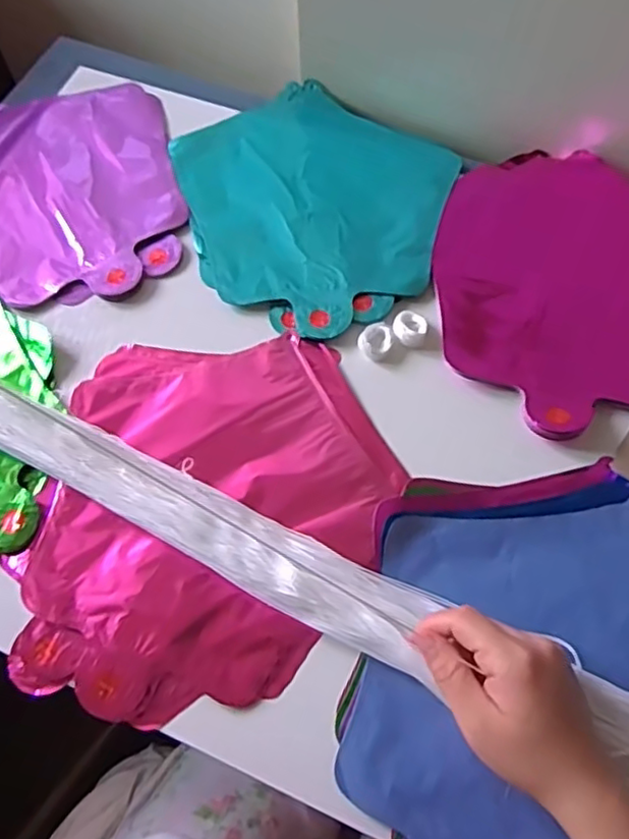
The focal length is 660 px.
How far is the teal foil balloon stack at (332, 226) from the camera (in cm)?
54.9
